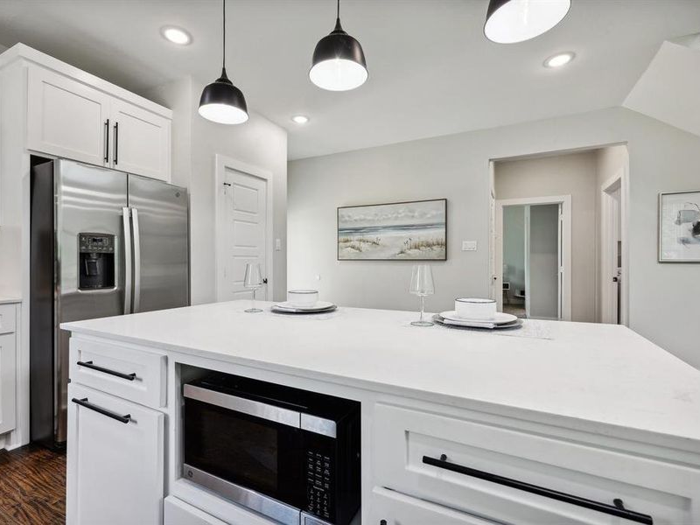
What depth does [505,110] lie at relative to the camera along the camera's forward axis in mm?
3583

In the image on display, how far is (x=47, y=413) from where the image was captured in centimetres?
199

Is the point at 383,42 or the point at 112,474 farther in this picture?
the point at 383,42

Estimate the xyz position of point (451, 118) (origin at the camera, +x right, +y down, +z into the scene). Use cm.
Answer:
(107, -153, 379)

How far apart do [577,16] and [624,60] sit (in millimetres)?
831

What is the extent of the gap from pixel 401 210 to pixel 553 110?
1.87 m

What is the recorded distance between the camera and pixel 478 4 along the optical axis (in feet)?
6.84

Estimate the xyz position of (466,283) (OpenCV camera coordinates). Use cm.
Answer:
(136, 25, 418)

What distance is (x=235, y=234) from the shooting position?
130 inches

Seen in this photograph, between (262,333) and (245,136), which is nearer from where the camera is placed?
(262,333)

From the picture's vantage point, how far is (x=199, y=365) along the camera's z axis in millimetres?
955

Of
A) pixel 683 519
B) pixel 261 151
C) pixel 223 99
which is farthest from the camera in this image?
pixel 261 151

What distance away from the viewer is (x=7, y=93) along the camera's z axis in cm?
204

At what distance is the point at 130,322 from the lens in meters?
1.32

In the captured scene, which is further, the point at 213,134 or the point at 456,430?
the point at 213,134

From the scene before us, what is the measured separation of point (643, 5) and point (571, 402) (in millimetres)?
2652

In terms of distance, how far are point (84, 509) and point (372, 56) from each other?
2961mm

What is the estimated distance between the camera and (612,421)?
0.56 m

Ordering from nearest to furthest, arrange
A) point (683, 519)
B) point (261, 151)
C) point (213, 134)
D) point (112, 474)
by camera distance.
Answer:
point (683, 519) < point (112, 474) < point (213, 134) < point (261, 151)

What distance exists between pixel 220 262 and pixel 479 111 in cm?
294

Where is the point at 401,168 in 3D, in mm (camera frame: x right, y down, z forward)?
(655, -1221, 4605)

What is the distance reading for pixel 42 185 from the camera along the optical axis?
2.00 m

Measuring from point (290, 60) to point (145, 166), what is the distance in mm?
1371
